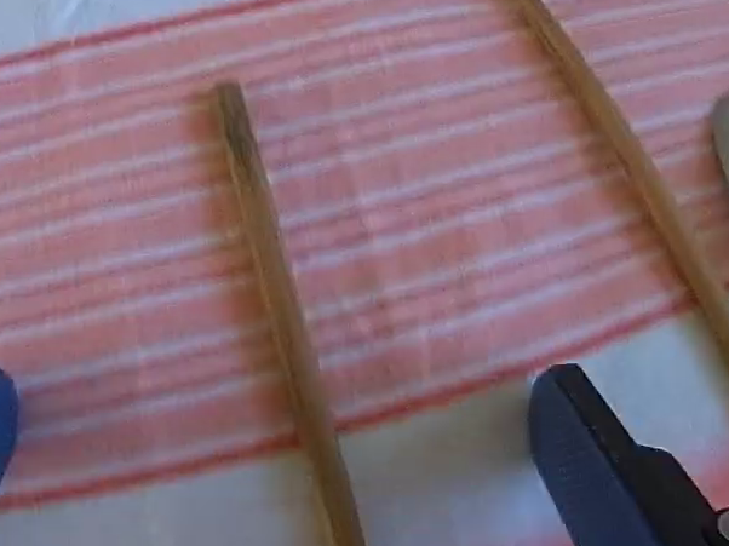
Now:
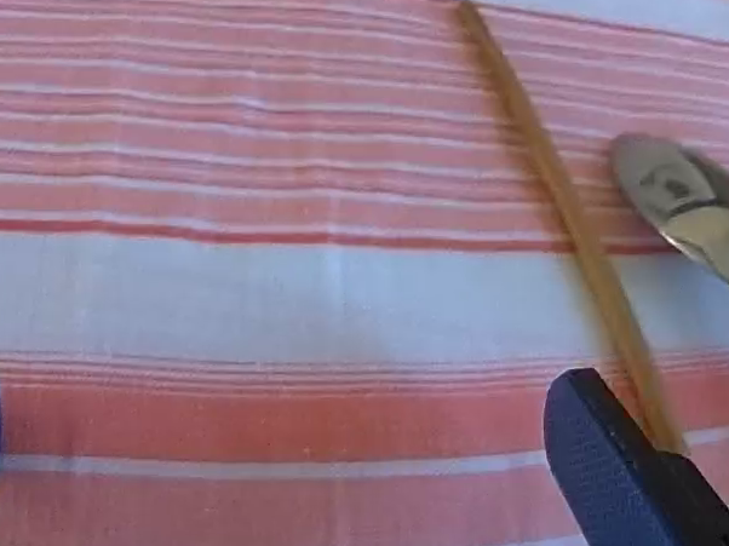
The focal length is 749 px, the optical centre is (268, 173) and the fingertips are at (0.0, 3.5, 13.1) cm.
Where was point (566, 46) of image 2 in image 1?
out of view
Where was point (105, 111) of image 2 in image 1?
[106, 302]
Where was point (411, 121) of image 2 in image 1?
[485, 183]
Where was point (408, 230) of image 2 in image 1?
[516, 351]
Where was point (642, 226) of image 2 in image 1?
out of view
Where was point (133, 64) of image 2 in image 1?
[114, 210]
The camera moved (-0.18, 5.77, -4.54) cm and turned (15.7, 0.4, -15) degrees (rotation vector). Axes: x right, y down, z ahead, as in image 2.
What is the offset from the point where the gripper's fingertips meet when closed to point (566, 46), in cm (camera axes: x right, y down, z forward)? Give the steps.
Same point in image 1: out of view, so can't triangulate
Estimated depth ~ 19.5 cm
Right of the camera ~ 8.3 cm
Down from the camera ~ -3.5 cm
From the fingertips = (right, down, depth) - fingertips = (8.3, -3.5, 19.5) - (0.0, 3.5, 13.1) = (8.3, -7.0, 6.4) cm
Between the fingers? no
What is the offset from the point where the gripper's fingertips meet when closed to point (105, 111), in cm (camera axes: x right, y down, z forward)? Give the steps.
Same point in image 1: (106, 302)
Lens distortion: small
With the camera's turn undone = (106, 302) rotated by (-15.7, -0.4, 15) degrees = (29, 474)
Disparity in y = 474 - 111 = 363 px
Pixels from centre = 474 - 173 = 301 px
Depth = (focal length * move down - pixels from centre * move ahead) / disparity = (749 * 5.77 - 301 * (-4.54)) / 363 = (4321.73 - (-1366.54)) / 363 = 5688.27 / 363 = 15.7 cm
Right of the camera = (x - centre x) * depth / focal length = (105 - 268) * 15.7 / 749 = -3.4 cm
Down from the camera = (y - centre y) * depth / focal length = (111 - 173) * 15.7 / 749 = -1.3 cm
From the fingertips = (right, down, depth) - fingertips = (-3.4, -1.3, 15.7) - (0.0, 3.5, 13.1) = (-3.4, -4.8, 2.6) cm
Between the fingers? no
